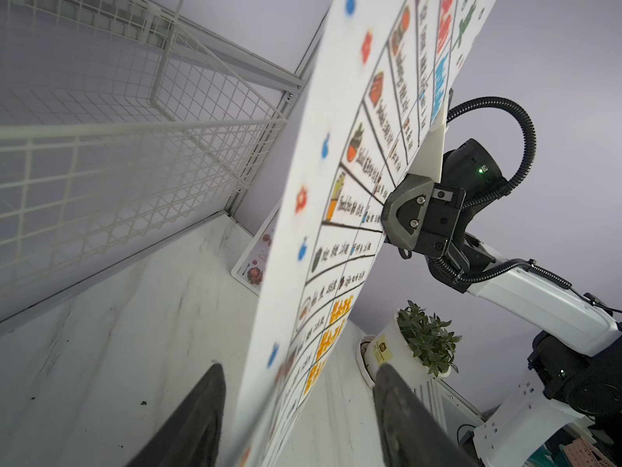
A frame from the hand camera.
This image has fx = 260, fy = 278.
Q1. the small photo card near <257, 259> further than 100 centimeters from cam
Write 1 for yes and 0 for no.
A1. 0

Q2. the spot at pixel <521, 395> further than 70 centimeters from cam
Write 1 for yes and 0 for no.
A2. 0

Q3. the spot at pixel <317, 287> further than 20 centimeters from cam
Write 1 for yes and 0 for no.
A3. 0

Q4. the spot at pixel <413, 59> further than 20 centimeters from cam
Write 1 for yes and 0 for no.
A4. 0

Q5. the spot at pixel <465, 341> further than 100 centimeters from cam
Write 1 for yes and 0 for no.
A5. 0

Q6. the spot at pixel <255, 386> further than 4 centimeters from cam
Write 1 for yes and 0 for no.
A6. 1

